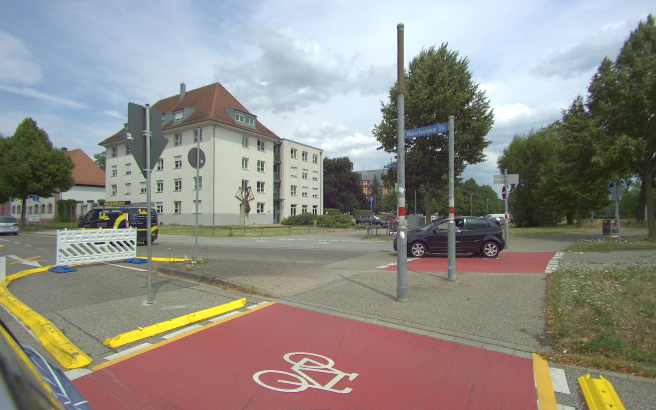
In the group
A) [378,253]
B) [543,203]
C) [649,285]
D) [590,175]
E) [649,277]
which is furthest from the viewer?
[543,203]

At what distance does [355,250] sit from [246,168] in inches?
1212

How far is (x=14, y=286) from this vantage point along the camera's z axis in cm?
726

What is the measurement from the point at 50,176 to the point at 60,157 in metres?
2.04

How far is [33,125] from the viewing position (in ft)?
115

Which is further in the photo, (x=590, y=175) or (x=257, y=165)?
(x=257, y=165)

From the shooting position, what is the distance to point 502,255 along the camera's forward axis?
12.7 m

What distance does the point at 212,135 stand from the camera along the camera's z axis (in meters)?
38.5

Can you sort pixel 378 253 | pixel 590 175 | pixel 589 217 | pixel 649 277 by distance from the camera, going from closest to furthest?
1. pixel 649 277
2. pixel 378 253
3. pixel 590 175
4. pixel 589 217

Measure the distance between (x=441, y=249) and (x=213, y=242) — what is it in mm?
13735

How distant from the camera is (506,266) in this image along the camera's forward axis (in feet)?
31.5

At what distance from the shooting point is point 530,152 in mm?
35271

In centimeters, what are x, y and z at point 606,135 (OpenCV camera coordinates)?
(1472, -347, 1769)

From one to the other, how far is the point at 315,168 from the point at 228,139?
60.9ft

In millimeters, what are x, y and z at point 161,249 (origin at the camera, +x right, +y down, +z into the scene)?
(-7601, 2078, 16076)

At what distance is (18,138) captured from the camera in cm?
3417

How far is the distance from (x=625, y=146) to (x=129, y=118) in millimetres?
21881

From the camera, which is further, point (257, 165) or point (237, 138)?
point (257, 165)

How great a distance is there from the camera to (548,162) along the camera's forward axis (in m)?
34.5

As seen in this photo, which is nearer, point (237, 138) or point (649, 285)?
point (649, 285)

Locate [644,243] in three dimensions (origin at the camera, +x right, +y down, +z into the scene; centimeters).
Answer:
(1581, 191, 1673)

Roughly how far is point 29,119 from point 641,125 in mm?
50184

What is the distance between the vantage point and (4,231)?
2728 cm
